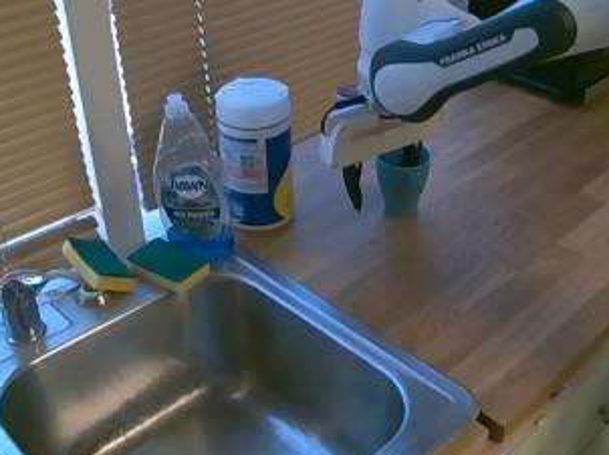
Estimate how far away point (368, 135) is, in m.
1.101
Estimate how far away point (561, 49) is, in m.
0.816
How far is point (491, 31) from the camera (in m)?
0.840
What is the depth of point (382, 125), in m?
1.109
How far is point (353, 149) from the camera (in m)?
1.101
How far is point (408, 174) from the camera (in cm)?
119.8
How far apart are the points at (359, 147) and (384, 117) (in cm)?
5.3
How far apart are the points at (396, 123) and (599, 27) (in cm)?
36.8
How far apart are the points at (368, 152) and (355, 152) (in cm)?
2.1
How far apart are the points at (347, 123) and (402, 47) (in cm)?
18.2
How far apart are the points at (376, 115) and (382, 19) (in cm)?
14.4
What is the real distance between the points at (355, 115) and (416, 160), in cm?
16.0
